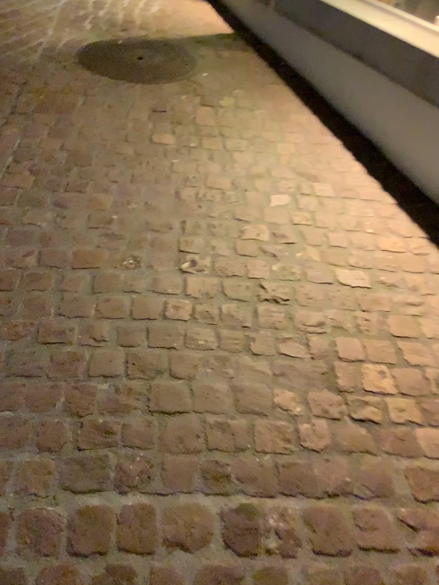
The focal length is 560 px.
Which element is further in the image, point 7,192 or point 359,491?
point 7,192

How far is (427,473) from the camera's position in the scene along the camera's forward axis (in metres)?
1.41

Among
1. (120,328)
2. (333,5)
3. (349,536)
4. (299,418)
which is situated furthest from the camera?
(333,5)

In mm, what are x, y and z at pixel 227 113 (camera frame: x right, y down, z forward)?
(43, -906, 2783)

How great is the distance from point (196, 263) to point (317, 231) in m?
0.53

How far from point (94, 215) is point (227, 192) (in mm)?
554

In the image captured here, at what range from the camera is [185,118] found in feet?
8.83

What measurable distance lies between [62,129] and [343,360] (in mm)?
1659

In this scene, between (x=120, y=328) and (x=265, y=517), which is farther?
(x=120, y=328)

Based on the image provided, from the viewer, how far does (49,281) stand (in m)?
1.75

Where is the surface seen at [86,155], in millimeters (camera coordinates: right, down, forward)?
(-566, -582, 2341)

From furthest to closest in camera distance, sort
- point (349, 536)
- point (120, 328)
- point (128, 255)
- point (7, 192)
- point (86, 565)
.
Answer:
point (7, 192) → point (128, 255) → point (120, 328) → point (349, 536) → point (86, 565)

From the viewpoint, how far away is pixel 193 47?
3.47 m

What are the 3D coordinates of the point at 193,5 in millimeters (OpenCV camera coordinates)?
(-190, -2133, 4065)

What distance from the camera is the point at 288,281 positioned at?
6.18 ft

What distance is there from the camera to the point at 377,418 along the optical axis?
59.4 inches

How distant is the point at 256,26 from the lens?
3538mm

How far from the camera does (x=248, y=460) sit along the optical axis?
4.46ft

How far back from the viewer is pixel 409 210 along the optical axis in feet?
7.56

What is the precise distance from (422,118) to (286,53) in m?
1.26

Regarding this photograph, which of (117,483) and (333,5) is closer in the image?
(117,483)

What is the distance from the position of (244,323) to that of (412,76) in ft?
4.51

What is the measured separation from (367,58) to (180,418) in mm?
1965
